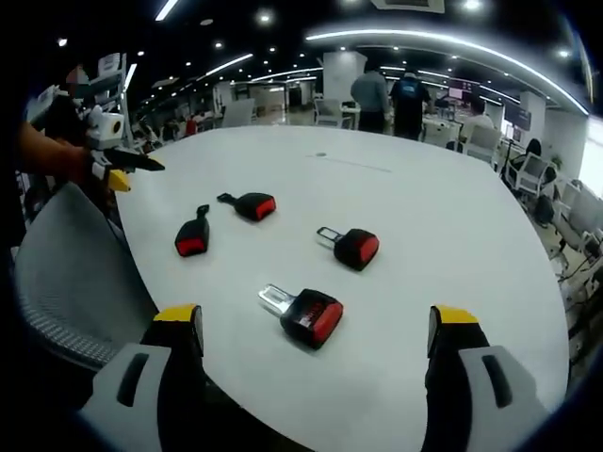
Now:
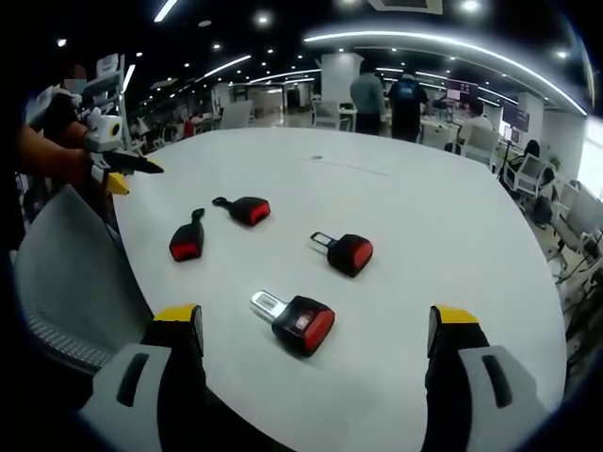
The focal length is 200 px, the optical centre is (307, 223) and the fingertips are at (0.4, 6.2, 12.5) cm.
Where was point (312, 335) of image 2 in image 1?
[320, 328]
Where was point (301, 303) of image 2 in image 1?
[310, 296]
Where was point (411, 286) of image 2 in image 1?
[415, 281]
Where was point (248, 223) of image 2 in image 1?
[254, 219]
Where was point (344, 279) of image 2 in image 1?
[351, 272]
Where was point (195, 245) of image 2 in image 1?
[201, 240]
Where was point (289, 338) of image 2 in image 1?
[297, 331]
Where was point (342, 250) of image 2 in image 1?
[348, 245]
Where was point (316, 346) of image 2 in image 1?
[324, 339]
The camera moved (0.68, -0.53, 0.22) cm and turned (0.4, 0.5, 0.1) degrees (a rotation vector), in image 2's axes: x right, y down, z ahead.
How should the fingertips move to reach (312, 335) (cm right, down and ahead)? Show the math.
In image 1: (320, 328)
Lens distortion: too large to triangulate
Depth by eye ≈ 16.1 cm
Right of the camera ≈ 0.5 cm
Down from the camera ≈ 10.2 cm
Offset = (right, down, depth) - fingertips = (0.5, 10.2, 16.1) - (0.4, 6.2, 12.5) = (0.1, 4.0, 3.6) cm
Between the fingers? no
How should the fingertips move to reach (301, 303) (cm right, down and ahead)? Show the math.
In image 1: (310, 296)
Lens distortion: small
Without the rotation = (310, 296) rotated by (-0.4, -0.5, -0.1) degrees = (308, 298)
Parallax in x = 308 - 301 = 7 px, too small to triangulate
Depth by eye ≈ 19.0 cm
Right of the camera ≈ -0.5 cm
Down from the camera ≈ 8.1 cm
Offset = (right, down, depth) - fingertips = (-0.5, 8.1, 19.0) - (0.4, 6.2, 12.5) = (-0.9, 1.9, 6.5) cm
Between the fingers? no
